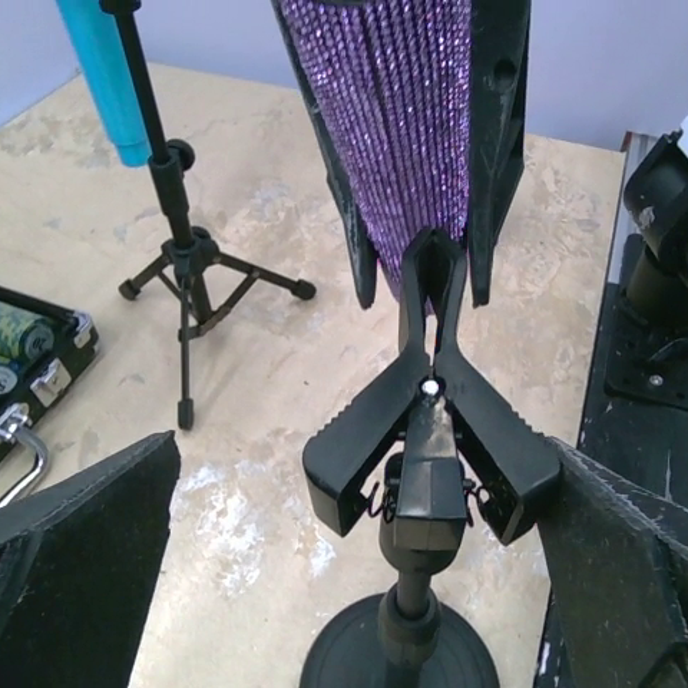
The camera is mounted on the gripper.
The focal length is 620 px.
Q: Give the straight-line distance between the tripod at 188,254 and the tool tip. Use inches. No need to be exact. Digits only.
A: 13
